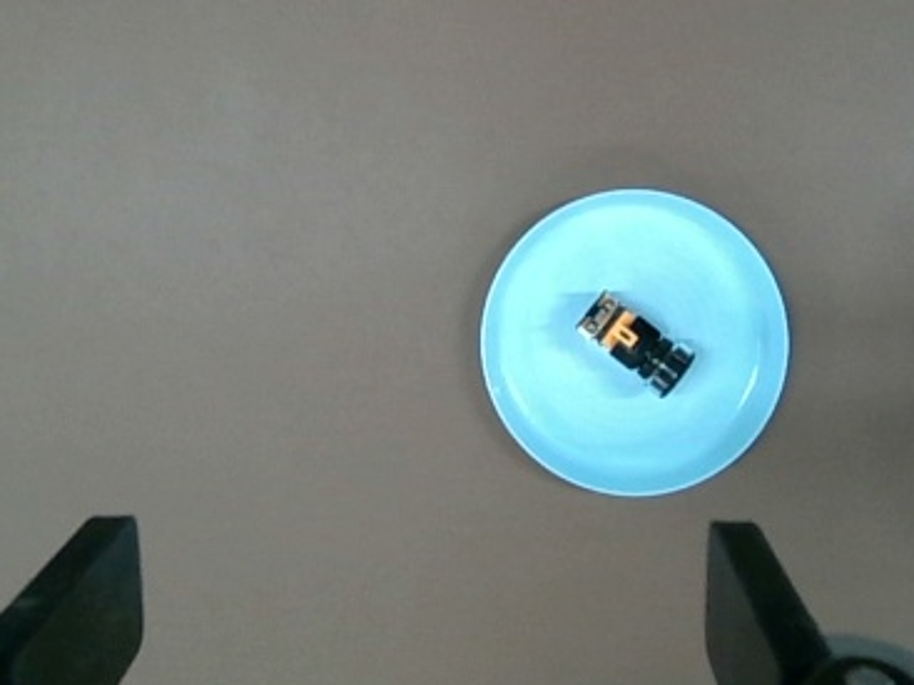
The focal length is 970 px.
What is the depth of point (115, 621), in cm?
14.3
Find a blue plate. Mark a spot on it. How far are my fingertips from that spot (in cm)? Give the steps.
Where the fingertips would meet: at (422, 574), depth ≈ 16.4 cm
Blue plate: at (593, 424), depth ≈ 59.9 cm
Forward = object depth − fingertip depth = 59.9 − 16.4 = 43.5 cm
Right of the fingertips ≈ 7.9 cm
Down from the fingertips ≈ 7.1 cm
Distance = √(forward² + right² + down²) = √(43.5² + 7.9² + 7.1²) = 44.8 cm
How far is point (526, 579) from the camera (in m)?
0.602
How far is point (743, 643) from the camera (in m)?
0.127
